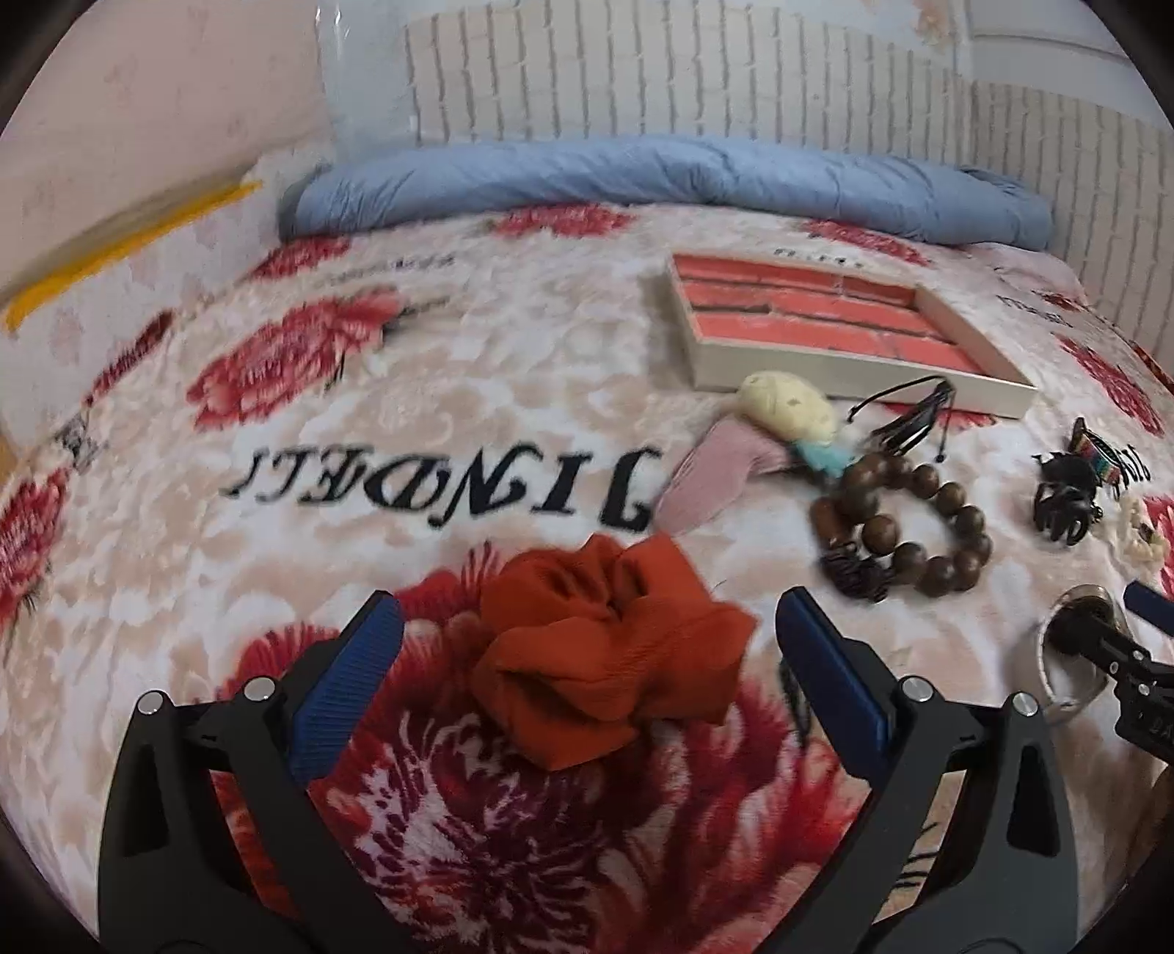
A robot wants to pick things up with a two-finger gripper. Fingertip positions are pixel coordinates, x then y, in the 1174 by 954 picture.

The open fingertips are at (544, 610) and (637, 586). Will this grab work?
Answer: No

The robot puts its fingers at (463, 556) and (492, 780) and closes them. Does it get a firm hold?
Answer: No

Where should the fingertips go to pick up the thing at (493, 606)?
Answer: [[586, 530], [657, 744]]

